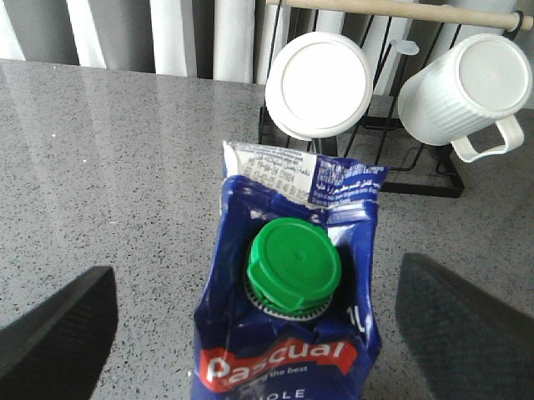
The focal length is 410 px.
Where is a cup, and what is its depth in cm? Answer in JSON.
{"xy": [477, 85], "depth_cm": 34.9}
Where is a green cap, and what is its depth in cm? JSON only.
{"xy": [294, 271], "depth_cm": 12.8}
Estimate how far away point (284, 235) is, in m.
0.136
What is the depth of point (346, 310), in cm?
13.5
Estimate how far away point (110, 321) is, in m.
0.093
